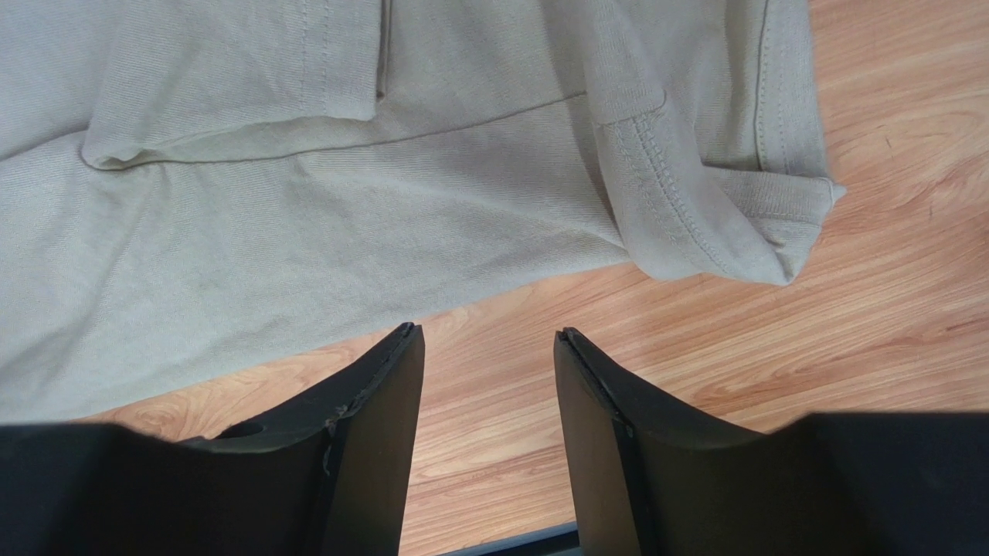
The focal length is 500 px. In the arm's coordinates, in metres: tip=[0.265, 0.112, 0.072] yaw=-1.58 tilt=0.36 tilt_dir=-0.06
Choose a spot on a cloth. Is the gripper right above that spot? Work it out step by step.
Cloth: at (259, 209)
Where the gripper would land: (485, 245)
Offset right in the image ≈ -0.087 m
Offset up in the image ≈ 0.018 m
Image right, in the arm's axes = (cos(yaw), sin(yaw)) = (cos(-1.58), sin(-1.58)) = (-0.009, -1.000)
Image up, in the arm's axes = (-sin(yaw), cos(yaw)) = (1.000, -0.009)
Move = offset right × image right + offset up × image up = -0.087 × (-0.009, -1.000) + 0.018 × (1.000, -0.009) = (0.019, 0.087) m
Goal = tip + move = (0.265, 0.112) + (0.019, 0.087) = (0.284, 0.199) m
Length of the move = √(0.019² + 0.087²) = 0.089 m
Lined up (within 0.02 m)? 0.089 ≥ 0.02, so no
